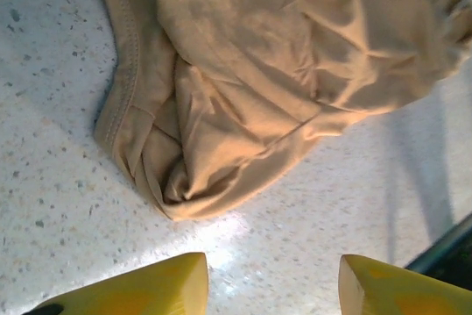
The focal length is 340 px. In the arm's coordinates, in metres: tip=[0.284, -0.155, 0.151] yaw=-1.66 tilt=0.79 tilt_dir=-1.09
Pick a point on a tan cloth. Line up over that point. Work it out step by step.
Tan cloth: pixel (261, 44)
Spot straight below the gripper: (120, 190)
Error right in the picture ≈ 0.090 m
Error up in the picture ≈ 0.092 m
Picture right, in the arm's axes = (cos(yaw), sin(yaw)) = (cos(-1.66), sin(-1.66)) = (-0.089, -0.996)
Picture up, in the arm's axes = (-sin(yaw), cos(yaw)) = (0.996, -0.089)
Move = error right · picture right + error up · picture up = 0.090 · (-0.089, -0.996) + 0.092 · (0.996, -0.089) = (0.084, -0.098) m
Goal = tip + move = (0.284, -0.155) + (0.084, -0.098) = (0.368, -0.253) m
Length of the move = √(0.084² + (-0.098)²) = 0.129 m
Lined up before the move (within 0.02 m)? 0.129 ≥ 0.02, so no
